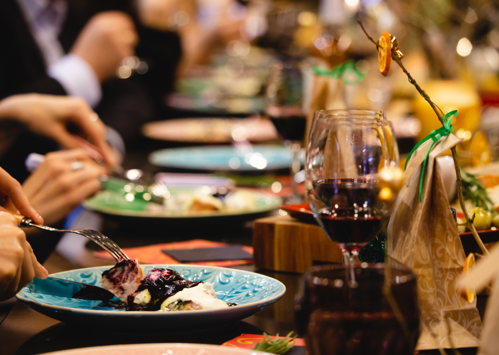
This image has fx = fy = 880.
Distance of the blue ceramic plate at pixel (180, 321) relative to the wine glass at pixel (350, 176)?
1: 19.8 cm 2: 29.8 cm
1: 19.8 cm
If you stretched a string from the green plate at pixel (138, 205) straight to the spot at (441, 238), how long would it be?
1: 37.7 cm 2: 136.5 cm 3: 71.8 cm 4: 259.6 cm
3: 71.8 cm
Can you estimate how far the spot at (351, 234) is from the white cream dessert at pixel (158, 288)?
1: 10.6 cm 2: 19.8 cm 3: 36.9 cm
2: 19.8 cm
Please determine how far apart the spot at (88, 131) and the spot at (351, 298) are.
1: 61.6 cm 2: 184.1 cm 3: 106.5 cm
3: 106.5 cm
Given the white cream dessert at pixel (158, 288) and the green plate at pixel (138, 205), return the one closer to the camera.
1: the green plate 2: the white cream dessert
2: the white cream dessert
what depth is the blue ceramic plate at pixel (180, 321) at
1: 326.1 cm 2: 38.2 cm 3: 159.6 cm 4: 78.1 cm
4: 78.1 cm
In terms of distance from the camera, does the spot at (351, 298) exceed the wine glass at pixel (350, 176)?
1: No 2: Yes
1: No
